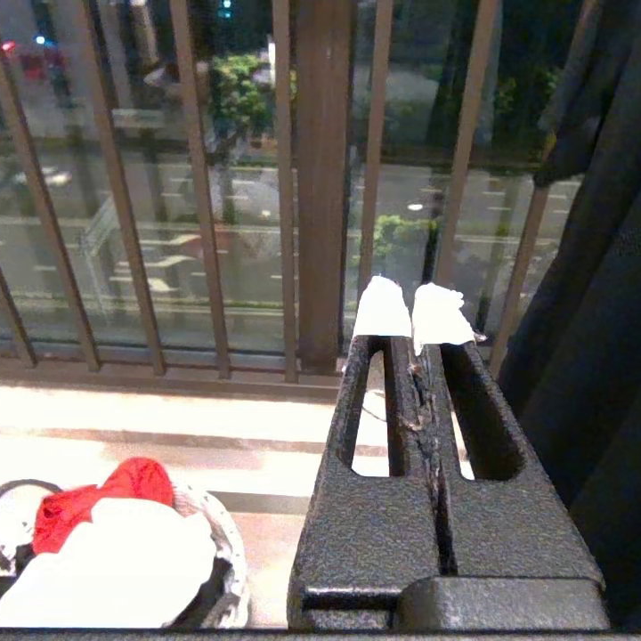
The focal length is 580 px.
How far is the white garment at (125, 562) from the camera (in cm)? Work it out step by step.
Physical span ≈ 24.1 cm
Edges: (29, 562), (212, 562)
Apparent span = 212 - 29 = 183 px
Distance = focal length · physical span / apparent span = 580 · 24.1 / 183 = 76.4 cm
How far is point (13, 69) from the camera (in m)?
0.774
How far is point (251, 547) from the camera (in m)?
1.210
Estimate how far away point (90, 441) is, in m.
1.146
